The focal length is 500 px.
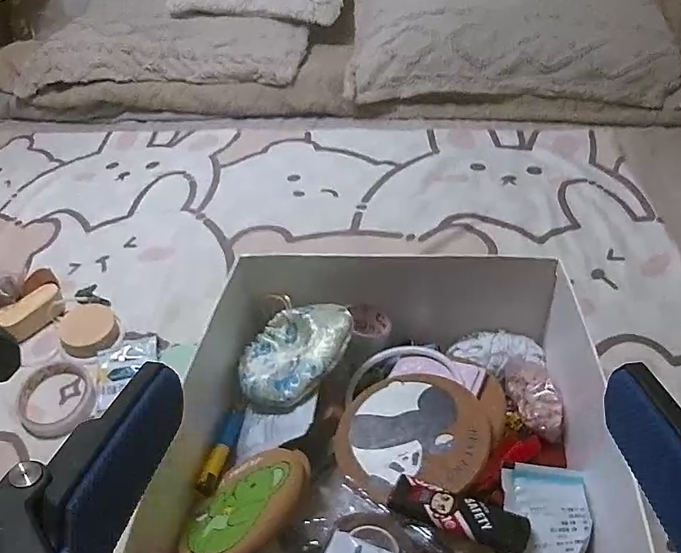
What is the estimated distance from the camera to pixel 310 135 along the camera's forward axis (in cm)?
81.0

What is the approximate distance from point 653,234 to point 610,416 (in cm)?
53.9

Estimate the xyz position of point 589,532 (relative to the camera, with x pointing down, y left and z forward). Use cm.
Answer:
(15.8, -14.2, 24.5)

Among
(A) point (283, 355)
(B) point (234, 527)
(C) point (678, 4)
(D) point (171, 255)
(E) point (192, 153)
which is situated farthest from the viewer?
(C) point (678, 4)

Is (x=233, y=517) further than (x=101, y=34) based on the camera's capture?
No

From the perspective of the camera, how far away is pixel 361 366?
36.3 centimetres

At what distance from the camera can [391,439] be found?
0.298m

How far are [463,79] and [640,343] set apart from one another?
0.582m

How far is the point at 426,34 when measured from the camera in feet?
2.698

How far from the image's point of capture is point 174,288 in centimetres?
53.8

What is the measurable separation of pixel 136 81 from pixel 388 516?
0.931m

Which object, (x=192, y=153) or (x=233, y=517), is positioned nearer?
(x=233, y=517)

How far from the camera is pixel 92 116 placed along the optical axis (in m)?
0.915

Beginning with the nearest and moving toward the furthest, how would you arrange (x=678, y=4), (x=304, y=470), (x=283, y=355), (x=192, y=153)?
(x=304, y=470), (x=283, y=355), (x=192, y=153), (x=678, y=4)

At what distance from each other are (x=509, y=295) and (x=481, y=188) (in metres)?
0.302

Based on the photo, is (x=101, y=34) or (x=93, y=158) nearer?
(x=93, y=158)

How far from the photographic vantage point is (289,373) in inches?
12.58

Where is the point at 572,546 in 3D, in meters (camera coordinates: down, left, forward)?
(0.160, -0.127, 0.236)

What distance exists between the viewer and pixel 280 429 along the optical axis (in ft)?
1.015

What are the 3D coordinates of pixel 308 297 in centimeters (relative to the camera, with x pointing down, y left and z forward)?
(1.8, 2.6, 41.3)

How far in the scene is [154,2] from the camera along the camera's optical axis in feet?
3.320

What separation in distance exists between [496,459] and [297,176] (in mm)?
519

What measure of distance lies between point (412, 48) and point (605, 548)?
82.6 centimetres
